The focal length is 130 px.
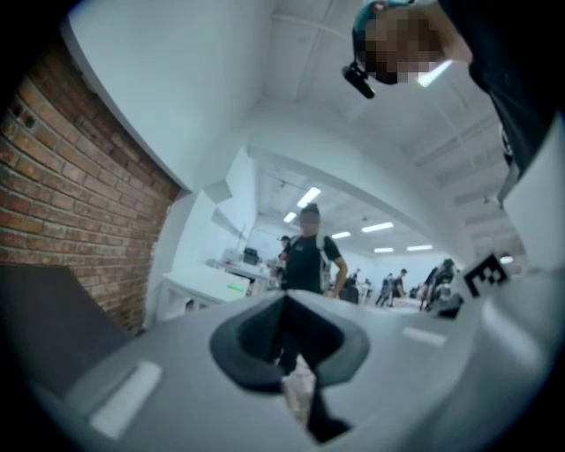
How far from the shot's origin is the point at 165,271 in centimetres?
78.8

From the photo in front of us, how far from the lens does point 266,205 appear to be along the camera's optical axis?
5121 millimetres

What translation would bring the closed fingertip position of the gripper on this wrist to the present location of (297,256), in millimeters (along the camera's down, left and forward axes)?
(194, -101, 971)

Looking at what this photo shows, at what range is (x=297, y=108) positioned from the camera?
1.446m

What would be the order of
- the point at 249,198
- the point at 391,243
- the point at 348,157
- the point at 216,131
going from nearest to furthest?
the point at 216,131 → the point at 348,157 → the point at 249,198 → the point at 391,243

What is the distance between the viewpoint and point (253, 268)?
8.310 ft

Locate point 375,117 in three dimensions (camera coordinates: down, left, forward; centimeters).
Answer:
(-173.3, -145.5, 149.2)

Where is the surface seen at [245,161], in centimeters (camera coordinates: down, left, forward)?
(-73.1, 42.2, 135.4)

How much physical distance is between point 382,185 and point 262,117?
5.778ft

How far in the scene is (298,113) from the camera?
1.427 metres

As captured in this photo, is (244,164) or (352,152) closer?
(244,164)

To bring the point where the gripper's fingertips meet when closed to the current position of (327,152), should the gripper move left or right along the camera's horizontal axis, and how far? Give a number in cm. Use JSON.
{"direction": "right", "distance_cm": 49.6}

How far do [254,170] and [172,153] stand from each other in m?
2.485

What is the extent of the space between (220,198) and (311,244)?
39.50 inches

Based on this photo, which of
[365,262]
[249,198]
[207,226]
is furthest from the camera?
[365,262]

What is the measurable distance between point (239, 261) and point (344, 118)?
2941 mm

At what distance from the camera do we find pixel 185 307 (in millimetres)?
1423

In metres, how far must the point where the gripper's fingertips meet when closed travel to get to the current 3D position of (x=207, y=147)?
1.225

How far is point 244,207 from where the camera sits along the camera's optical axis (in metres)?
2.957

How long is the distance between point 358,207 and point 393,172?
6.065ft

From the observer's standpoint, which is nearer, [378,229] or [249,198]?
[249,198]

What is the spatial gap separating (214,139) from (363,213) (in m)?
3.995

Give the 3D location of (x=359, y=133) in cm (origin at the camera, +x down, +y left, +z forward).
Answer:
(-140.8, -114.4, 159.8)

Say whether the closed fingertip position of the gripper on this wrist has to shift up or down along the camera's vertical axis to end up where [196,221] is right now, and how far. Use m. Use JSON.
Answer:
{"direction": "up", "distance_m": 0.102}

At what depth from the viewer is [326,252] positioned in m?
1.017

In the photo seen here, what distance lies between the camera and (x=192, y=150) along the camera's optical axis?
2.430 ft
